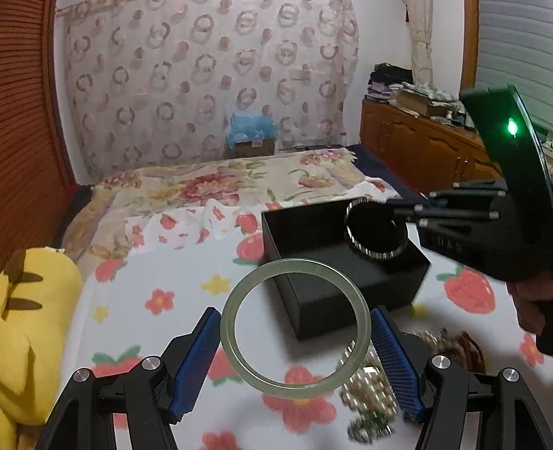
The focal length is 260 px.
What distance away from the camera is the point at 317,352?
0.201m

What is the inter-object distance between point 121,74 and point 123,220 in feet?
4.536

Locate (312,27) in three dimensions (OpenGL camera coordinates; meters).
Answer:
(0.239, 1.548, -1.593)

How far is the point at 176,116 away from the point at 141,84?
0.399 metres

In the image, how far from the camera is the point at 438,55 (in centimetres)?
147.6

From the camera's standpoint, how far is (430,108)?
4.466 feet

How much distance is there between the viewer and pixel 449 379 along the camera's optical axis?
0.185 ft

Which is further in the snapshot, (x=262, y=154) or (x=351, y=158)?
(x=262, y=154)

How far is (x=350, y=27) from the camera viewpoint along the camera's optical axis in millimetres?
1623

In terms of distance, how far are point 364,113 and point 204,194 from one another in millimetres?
1703

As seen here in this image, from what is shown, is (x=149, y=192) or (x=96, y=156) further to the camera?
(x=96, y=156)

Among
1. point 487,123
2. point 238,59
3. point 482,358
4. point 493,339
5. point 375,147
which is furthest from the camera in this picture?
point 375,147

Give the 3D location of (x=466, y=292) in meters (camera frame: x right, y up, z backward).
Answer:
(0.220, -0.075, -0.237)

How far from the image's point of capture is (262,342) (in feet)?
0.699

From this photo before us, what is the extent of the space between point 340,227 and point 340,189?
0.783 m

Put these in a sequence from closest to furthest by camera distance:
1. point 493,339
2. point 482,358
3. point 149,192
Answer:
point 482,358
point 493,339
point 149,192

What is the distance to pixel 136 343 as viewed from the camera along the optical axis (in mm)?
208

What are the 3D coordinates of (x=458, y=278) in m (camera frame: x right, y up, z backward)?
(0.220, -0.062, -0.256)

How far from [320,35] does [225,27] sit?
724 millimetres

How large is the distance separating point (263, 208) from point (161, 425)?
0.827 metres

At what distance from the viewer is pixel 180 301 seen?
25.2 cm

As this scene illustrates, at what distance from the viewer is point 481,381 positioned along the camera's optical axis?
5.4 cm

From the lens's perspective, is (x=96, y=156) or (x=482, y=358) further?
(x=96, y=156)
